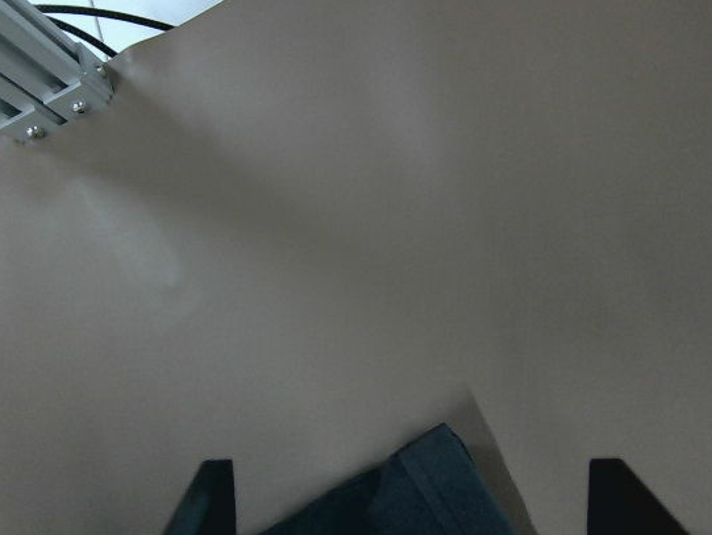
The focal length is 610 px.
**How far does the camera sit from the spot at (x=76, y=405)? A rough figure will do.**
Approximately 35 cm

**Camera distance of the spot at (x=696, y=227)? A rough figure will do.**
Approximately 28 cm

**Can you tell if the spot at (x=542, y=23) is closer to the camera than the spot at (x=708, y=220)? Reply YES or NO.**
NO

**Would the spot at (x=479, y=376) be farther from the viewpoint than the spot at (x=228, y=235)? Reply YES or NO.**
NO

